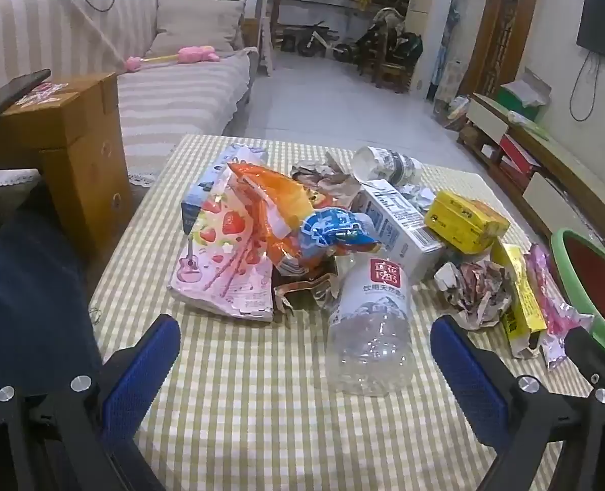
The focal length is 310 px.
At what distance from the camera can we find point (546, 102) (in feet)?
4.695

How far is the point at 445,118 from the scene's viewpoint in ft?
7.446

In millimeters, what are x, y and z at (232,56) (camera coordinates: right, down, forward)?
(-364, -963, 1356)

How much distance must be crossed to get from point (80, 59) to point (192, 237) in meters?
1.054

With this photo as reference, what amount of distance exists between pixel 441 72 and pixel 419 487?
3569 millimetres

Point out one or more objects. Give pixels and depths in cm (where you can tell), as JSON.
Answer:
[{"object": "striped sofa", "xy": [153, 93], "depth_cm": 81.1}, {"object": "white carton", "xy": [402, 220], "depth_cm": 28.6}, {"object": "clear plastic bottle", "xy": [369, 326]}, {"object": "pink strawberry snack bag", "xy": [219, 256], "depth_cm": 23.3}, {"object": "orange bag", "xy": [269, 201], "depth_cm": 24.2}, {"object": "checked table", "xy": [254, 423], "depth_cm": 18.1}]

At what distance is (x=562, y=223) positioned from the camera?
1.083 metres

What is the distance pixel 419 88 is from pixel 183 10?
2.586m

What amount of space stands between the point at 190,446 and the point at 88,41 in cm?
123.0

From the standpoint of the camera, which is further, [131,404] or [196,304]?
[196,304]

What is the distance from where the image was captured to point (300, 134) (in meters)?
1.639

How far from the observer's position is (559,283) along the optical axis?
0.318 m

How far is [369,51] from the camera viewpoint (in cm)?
305.5

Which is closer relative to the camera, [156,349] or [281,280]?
[156,349]

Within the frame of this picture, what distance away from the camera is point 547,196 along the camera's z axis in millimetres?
1171

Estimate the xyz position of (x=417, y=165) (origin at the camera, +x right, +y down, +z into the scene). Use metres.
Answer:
(0.171, -0.118, 0.429)

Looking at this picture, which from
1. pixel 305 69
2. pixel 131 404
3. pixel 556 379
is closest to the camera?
pixel 131 404

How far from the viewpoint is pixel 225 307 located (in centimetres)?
22.4
